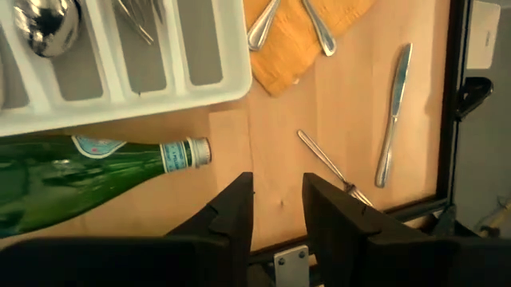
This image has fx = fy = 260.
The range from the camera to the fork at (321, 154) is 356 mm.
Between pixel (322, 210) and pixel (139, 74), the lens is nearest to pixel (322, 210).
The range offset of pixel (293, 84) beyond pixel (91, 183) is 111 mm.
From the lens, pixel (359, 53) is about 349 mm away.
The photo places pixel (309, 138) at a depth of 345 mm.
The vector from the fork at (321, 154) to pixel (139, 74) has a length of 243 mm.
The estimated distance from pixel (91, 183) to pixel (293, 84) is 236 mm.
